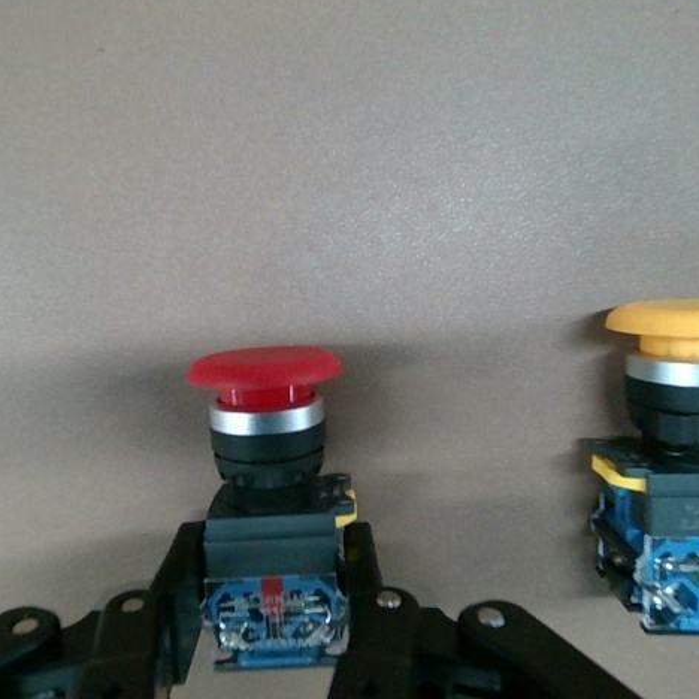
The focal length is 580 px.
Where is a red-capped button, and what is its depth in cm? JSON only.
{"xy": [271, 378], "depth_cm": 13.8}
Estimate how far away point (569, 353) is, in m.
0.16
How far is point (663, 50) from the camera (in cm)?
15.1
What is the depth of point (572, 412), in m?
0.16
